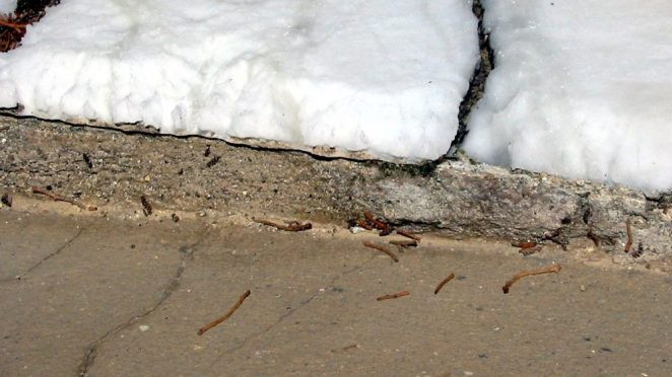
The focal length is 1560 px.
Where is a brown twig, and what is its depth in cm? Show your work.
Position in the image: (62, 199)
Edge pixels: (30, 189), (96, 209)
Apparent span = sqrt((96 - 30)^2 + (209 - 189)^2) = 69 px
Real span ≈ 4.6 cm
Depth = focal length * real span / apparent span = 1560 * 4.6 / 69 = 104.0 cm
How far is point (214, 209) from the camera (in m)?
1.020
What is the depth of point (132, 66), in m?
1.017
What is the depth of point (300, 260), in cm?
98.1
